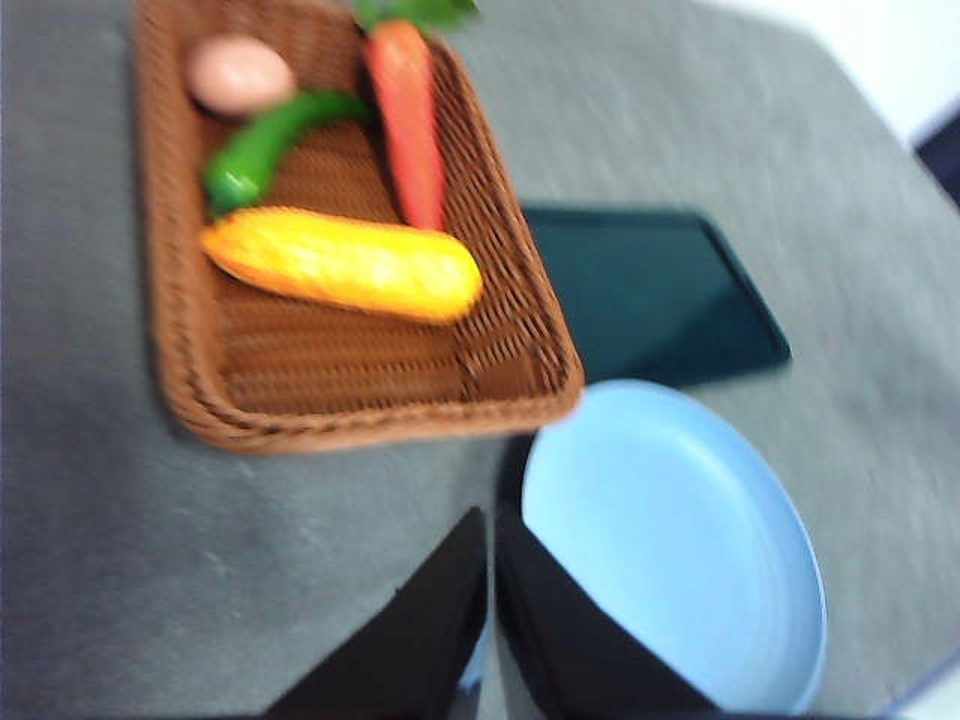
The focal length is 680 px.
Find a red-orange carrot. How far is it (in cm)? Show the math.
Pixel: (405, 113)
Opposite edges: (384, 132), (435, 121)
Apparent span = sqrt((435 - 384)^2 + (132 - 121)^2) = 52 px
Actual span: about 3.3 cm
Distance from the camera = focal length * actual span / apparent span = 680 * 3.3 / 52 = 43.2 cm
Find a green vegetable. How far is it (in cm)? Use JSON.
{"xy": [263, 143], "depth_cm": 36.9}
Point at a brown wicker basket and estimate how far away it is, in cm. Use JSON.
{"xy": [360, 426], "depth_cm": 27.9}
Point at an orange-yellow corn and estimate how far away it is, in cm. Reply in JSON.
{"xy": [345, 261], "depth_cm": 33.4}
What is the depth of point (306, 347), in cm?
35.0
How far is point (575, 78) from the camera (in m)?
0.644
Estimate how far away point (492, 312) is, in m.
0.386
